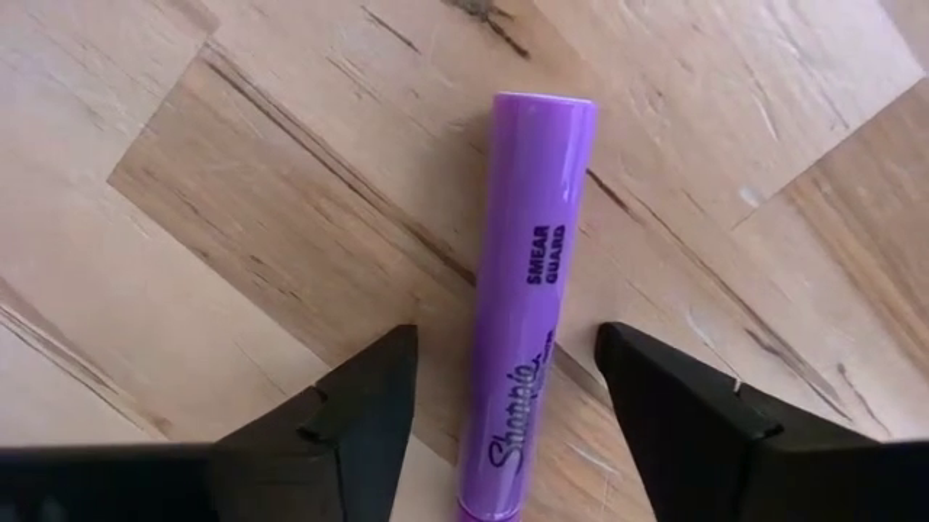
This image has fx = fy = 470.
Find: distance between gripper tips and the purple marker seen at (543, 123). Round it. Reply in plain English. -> The Euclidean distance from the gripper fingertips to the purple marker seen at (543, 123) is 2 in.
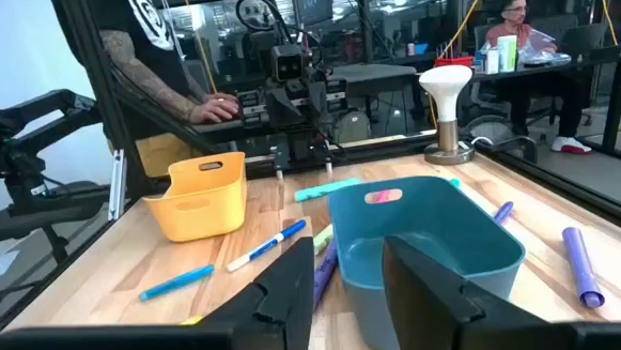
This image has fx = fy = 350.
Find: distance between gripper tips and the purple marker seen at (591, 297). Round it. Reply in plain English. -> The Euclidean distance from the gripper fingertips to the purple marker seen at (591, 297) is 12 in.
